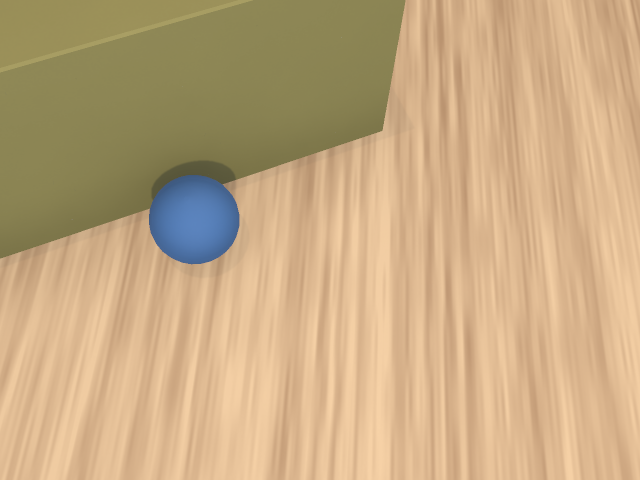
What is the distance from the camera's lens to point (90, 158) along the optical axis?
0.717 ft

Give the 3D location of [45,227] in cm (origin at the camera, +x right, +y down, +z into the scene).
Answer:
(-10.9, -0.5, 24.5)

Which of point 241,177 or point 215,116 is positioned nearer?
point 215,116

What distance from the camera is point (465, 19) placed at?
309 mm

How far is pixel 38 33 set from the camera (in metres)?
0.177

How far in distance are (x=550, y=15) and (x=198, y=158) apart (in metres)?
0.195

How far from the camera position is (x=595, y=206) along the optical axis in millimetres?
265

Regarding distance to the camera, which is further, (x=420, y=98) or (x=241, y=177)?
(x=420, y=98)

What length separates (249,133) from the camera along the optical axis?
0.242 meters

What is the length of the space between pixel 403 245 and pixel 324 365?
0.198 feet

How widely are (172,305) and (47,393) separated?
0.181ft

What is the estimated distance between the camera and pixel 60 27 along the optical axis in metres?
0.178

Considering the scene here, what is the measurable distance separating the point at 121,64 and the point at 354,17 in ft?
0.255

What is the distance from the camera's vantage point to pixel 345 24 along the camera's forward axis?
0.208 metres

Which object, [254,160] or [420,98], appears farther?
[420,98]

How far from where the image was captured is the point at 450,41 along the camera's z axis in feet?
0.993

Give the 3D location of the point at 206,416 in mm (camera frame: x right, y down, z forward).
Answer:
(-42, 65, 227)

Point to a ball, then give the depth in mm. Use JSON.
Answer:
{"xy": [194, 219], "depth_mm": 224}
